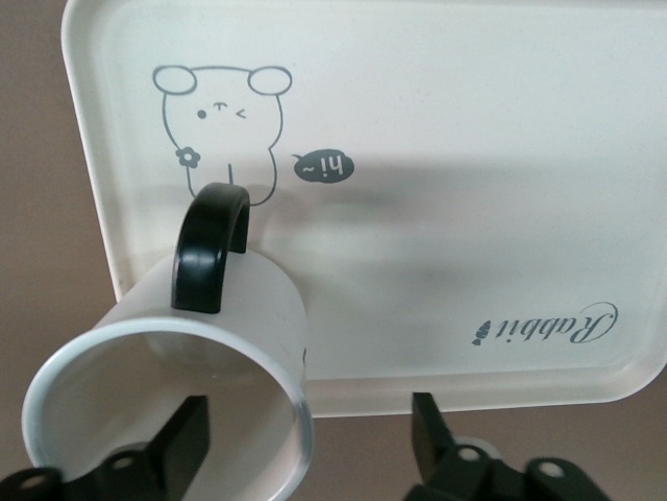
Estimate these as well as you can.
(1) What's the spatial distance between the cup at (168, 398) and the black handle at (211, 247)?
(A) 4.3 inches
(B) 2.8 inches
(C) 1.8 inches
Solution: A
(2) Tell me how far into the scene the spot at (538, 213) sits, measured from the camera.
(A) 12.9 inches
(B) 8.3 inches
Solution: B
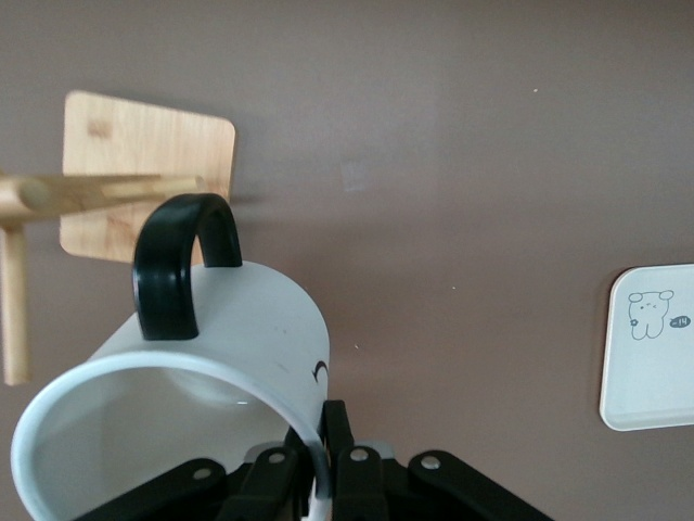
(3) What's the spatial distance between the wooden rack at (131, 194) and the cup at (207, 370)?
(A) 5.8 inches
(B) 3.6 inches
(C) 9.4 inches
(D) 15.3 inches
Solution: C
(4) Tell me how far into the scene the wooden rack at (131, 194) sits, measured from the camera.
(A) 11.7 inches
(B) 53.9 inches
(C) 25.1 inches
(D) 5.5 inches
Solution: A
